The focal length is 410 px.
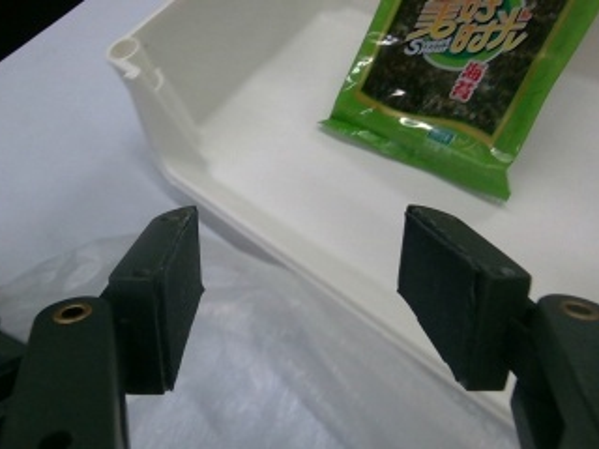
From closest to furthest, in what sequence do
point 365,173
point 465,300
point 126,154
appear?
point 465,300, point 365,173, point 126,154

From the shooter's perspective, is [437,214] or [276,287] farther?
[276,287]

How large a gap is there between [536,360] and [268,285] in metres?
0.150

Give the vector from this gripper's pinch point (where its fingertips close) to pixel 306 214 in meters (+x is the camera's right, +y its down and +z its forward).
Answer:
(0.001, -0.012, 0.121)

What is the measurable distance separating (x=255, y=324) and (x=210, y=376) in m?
0.032

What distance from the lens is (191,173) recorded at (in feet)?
0.814

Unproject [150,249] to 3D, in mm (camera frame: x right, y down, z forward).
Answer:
(-29, 5, 79)

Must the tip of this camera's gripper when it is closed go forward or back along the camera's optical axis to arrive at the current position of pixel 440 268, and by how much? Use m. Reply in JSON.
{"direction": "back", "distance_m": 0.025}

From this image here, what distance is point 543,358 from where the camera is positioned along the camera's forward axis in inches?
2.60

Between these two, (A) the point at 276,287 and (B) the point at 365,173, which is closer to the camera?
(A) the point at 276,287

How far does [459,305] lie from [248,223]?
6.30 inches

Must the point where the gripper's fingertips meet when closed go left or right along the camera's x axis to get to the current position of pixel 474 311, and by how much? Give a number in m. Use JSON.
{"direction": "right", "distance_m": 0.029}

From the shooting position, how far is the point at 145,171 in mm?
273

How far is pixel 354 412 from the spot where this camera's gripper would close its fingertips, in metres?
0.098

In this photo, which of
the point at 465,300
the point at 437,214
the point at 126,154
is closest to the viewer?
the point at 465,300

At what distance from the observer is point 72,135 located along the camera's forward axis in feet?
1.009

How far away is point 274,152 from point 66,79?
0.223m

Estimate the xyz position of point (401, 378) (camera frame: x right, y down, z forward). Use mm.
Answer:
(44, 67, 178)

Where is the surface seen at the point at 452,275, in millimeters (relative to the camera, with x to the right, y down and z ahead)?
(31, 10, 83)

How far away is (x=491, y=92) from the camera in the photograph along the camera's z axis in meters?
0.207

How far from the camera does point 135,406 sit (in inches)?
7.51

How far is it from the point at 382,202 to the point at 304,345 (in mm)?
90

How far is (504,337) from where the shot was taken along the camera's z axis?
77 mm

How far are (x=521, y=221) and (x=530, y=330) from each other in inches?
6.11

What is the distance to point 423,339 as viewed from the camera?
182mm

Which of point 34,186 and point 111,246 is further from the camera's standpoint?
point 34,186

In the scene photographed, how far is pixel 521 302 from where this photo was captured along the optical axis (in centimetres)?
7.5
